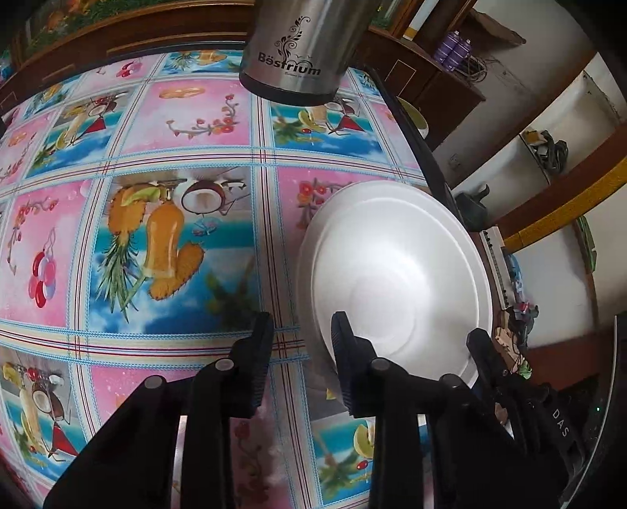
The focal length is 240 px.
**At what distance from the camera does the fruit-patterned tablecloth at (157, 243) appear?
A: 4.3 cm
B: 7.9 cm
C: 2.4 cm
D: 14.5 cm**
D: 14.5 cm

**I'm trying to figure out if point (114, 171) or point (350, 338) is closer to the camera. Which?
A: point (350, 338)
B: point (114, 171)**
A: point (350, 338)

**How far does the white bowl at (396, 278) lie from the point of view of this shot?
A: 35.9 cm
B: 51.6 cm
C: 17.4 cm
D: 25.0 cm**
C: 17.4 cm

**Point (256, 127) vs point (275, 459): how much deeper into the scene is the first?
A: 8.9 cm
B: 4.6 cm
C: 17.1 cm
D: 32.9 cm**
A: 8.9 cm

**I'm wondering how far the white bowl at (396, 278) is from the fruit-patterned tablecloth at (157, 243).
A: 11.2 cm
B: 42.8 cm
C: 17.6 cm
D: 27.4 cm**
C: 17.6 cm

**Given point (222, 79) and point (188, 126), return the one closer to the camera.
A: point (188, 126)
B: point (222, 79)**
A: point (188, 126)

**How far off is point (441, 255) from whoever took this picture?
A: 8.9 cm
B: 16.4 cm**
B: 16.4 cm

